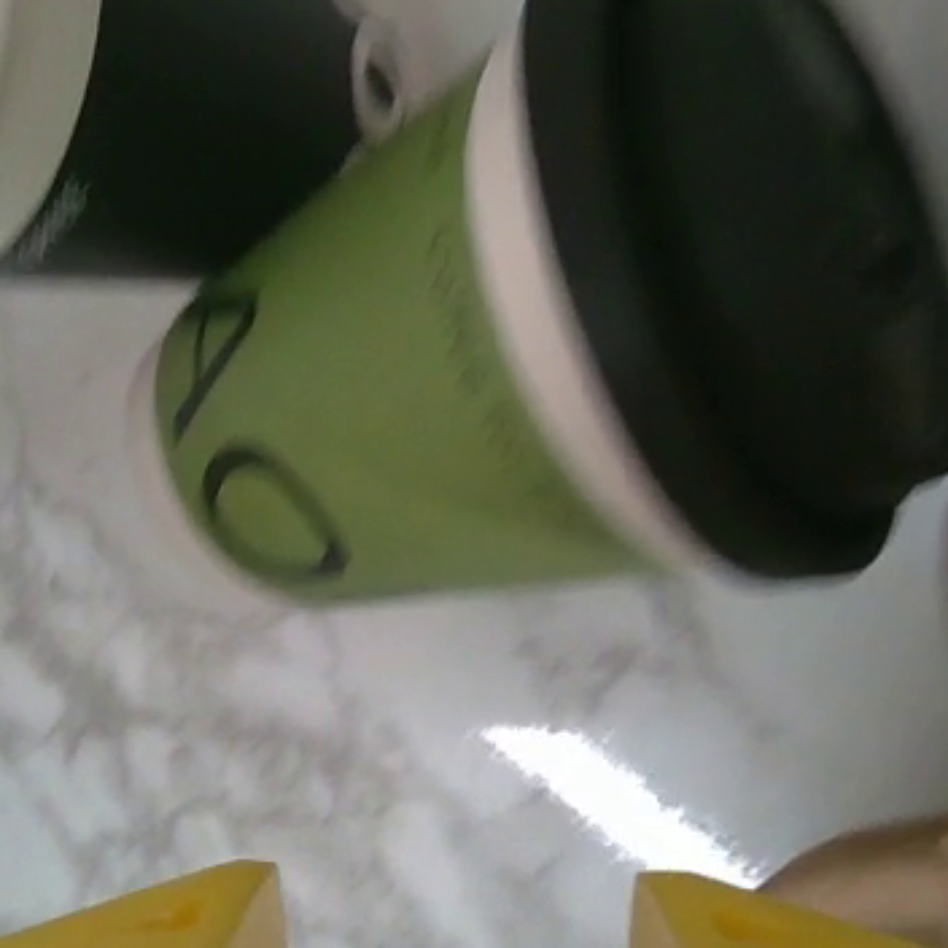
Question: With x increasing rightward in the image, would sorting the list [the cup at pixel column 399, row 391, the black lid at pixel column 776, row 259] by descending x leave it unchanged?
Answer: No.

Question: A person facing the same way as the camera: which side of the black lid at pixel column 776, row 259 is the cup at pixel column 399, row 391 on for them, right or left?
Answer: Left.

